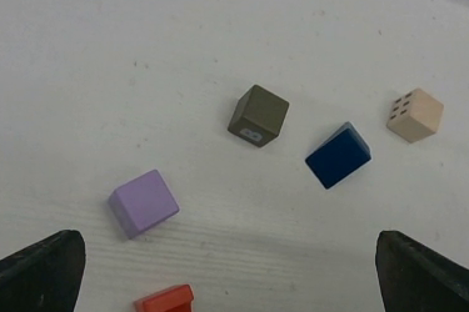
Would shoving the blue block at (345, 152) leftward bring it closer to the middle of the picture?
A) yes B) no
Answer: A
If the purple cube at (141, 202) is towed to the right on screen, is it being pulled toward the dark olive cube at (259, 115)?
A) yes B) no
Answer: A
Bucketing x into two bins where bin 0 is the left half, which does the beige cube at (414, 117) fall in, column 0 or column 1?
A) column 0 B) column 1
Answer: B
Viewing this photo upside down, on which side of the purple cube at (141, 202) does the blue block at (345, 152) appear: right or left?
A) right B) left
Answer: B
